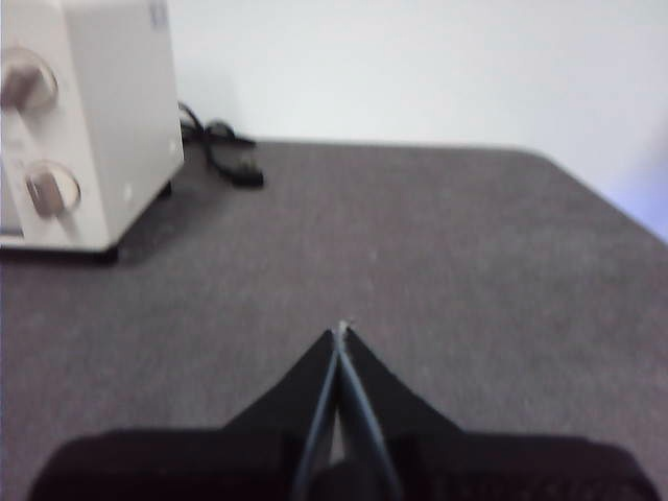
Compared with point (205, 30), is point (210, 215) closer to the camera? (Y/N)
Y
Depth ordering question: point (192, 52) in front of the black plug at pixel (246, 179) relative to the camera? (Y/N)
N
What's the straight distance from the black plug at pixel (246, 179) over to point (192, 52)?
248 millimeters
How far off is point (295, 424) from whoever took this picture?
81 millimeters
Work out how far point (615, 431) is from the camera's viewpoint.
282 millimeters
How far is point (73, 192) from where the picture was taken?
337 millimeters
